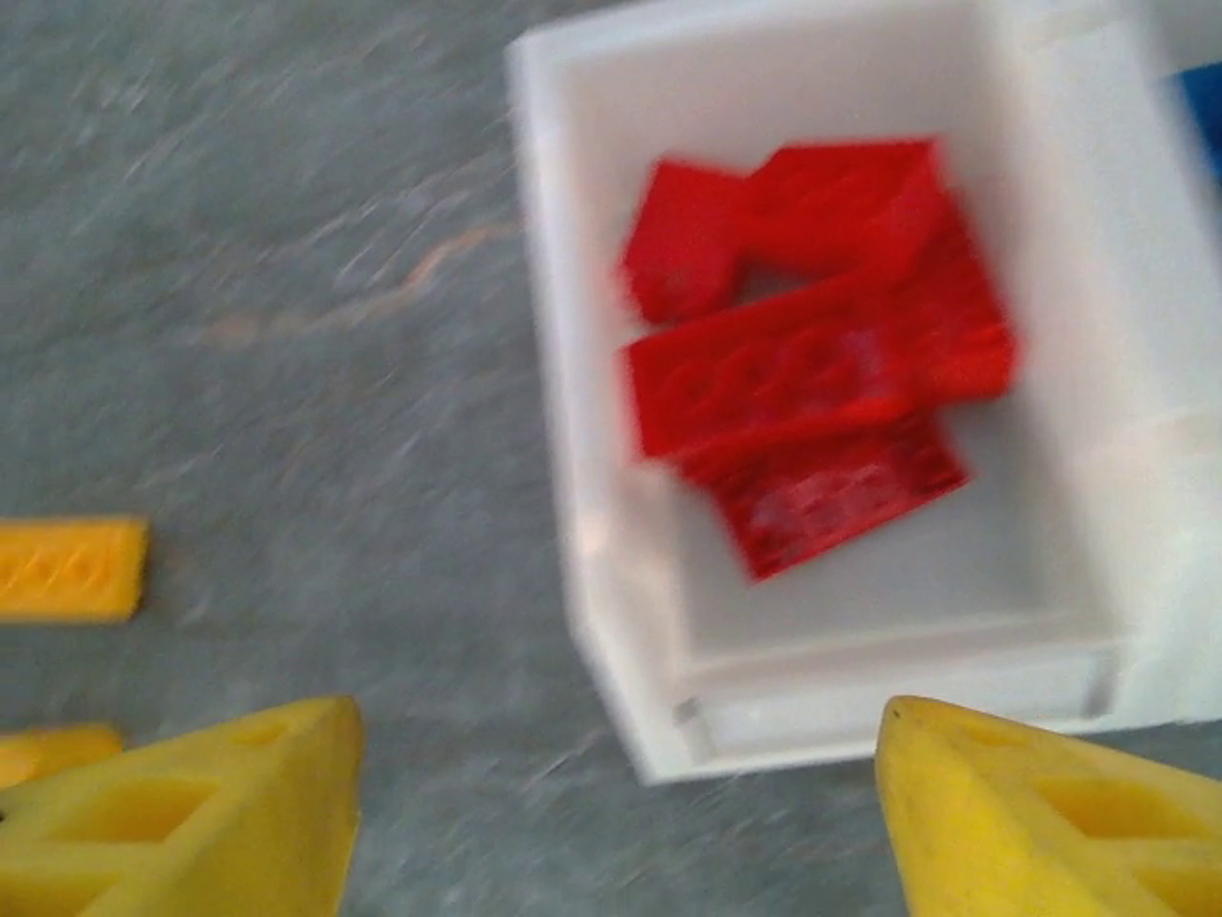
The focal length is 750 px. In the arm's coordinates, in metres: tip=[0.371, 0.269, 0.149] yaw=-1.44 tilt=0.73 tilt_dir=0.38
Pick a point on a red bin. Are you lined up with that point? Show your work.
Red bin: pixel (573, 383)
Spot straight below the gripper: (700, 690)
Offset right in the image ≈ -0.021 m
Offset up in the image ≈ 0.064 m
Image right, in the arm's axes = (cos(yaw), sin(yaw)) = (cos(-1.44), sin(-1.44)) = (0.130, -0.991)
Image up, in the arm's axes = (-sin(yaw), cos(yaw)) = (0.991, 0.130)
Move = offset right · image right + offset up · image up = -0.021 · (0.130, -0.991) + 0.064 · (0.991, 0.130) = (0.061, 0.029) m
Target = tip + move = (0.371, 0.269) + (0.061, 0.029) = (0.432, 0.298) m
Distance to move = √(0.061² + 0.029²) = 0.068 m
Lined up (within 0.02 m)? 0.068 ≥ 0.02, so no
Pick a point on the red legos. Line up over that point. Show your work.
Red legos: pixel (821, 402)
Spot straight below the gripper: (700, 690)
Offset right in the image ≈ 0.031 m
Offset up in the image ≈ 0.065 m
Image right, in the arm's axes = (cos(yaw), sin(yaw)) = (cos(-1.44), sin(-1.44)) = (0.130, -0.991)
Image up, in the arm's axes = (-sin(yaw), cos(yaw)) = (0.991, 0.130)
Move = offset right · image right + offset up · image up = 0.031 · (0.130, -0.991) + 0.065 · (0.991, 0.130) = (0.068, -0.022) m
Target = tip + move = (0.371, 0.269) + (0.068, -0.022) = (0.439, 0.247) m
Distance to move = √(0.068² + (-0.022)²) = 0.071 m
Lined up before moving (within 0.02 m)? 0.071 ≥ 0.02, so no
